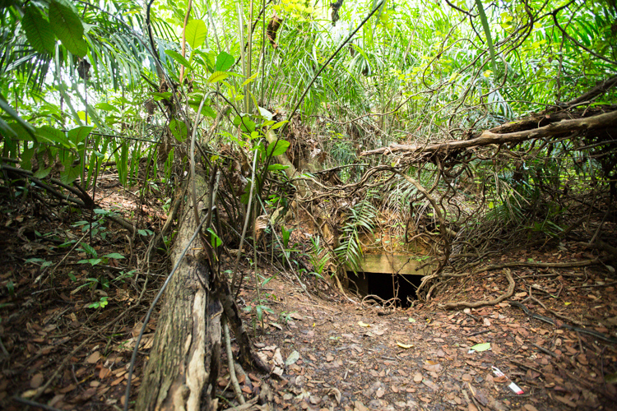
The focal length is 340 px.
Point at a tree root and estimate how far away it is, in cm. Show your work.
Location: (231, 364)
Edge pixels: (223, 321), (240, 404)
Span in the image = √((240 − 223)² + (404 − 321)²) = 85 px
Real span ≈ 32.0 cm
Depth = focal length × real span / span in the image = 340 × 32.0 / 85 = 128.0 cm
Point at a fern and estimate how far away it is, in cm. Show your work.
Location: (353, 231)
Edge pixels: (345, 264), (369, 191)
Span in the image = √((369 − 345)² + (264 − 191)²) = 77 px
Real span ≈ 67.6 cm
Depth = focal length × real span / span in the image = 340 × 67.6 / 77 = 298.5 cm
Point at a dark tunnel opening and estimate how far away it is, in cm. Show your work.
Location: (386, 286)
Edge pixels: (350, 281), (415, 289)
Span in the image = √((415 − 350)² + (289 − 281)²) = 65 px
Real span ≈ 76.3 cm
Depth = focal length × real span / span in the image = 340 × 76.3 / 65 = 399.1 cm
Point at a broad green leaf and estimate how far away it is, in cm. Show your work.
Location: (38, 30)
Edge pixels: (26, 7), (51, 53)
Span in the image = √((51 − 26)² + (53 − 7)²) = 52 px
Real span ≈ 16.9 cm
Depth = focal length × real span / span in the image = 340 × 16.9 / 52 = 110.5 cm
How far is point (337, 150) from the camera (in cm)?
440.8
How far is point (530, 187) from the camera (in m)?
2.434
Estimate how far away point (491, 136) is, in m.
1.898
